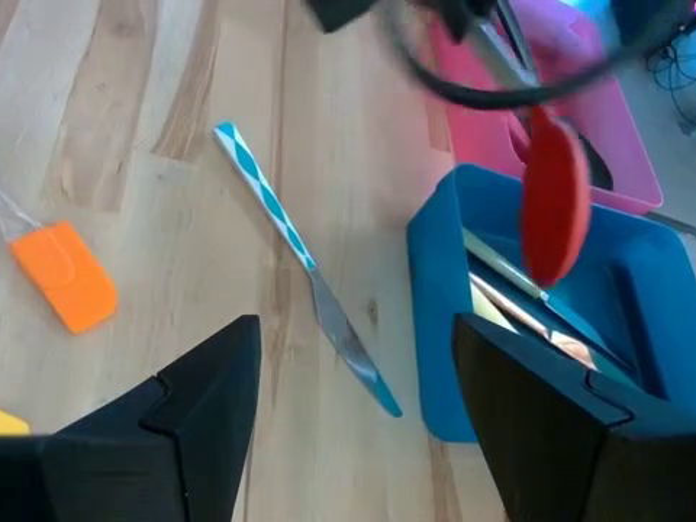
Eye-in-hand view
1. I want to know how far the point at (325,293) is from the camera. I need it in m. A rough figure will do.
0.32
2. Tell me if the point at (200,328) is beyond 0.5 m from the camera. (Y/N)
N
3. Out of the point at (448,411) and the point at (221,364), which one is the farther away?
point at (448,411)
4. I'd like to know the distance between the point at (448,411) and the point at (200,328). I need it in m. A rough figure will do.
0.16
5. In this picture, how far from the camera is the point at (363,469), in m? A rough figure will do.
0.28
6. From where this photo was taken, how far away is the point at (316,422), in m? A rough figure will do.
0.28
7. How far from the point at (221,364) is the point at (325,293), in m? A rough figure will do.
0.24
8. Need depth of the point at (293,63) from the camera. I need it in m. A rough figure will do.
0.39
